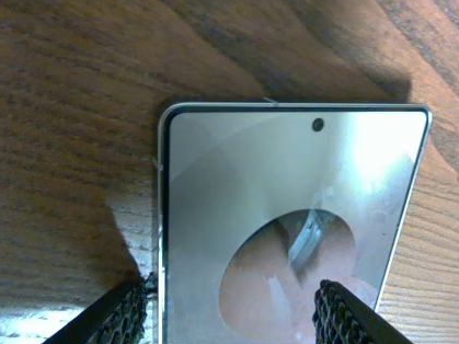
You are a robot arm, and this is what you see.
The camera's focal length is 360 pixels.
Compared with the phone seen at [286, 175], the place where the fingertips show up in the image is lower.
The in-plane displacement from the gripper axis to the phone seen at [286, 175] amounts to 0.6in to the right and 1.2in up.
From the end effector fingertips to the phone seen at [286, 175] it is 1.5in.
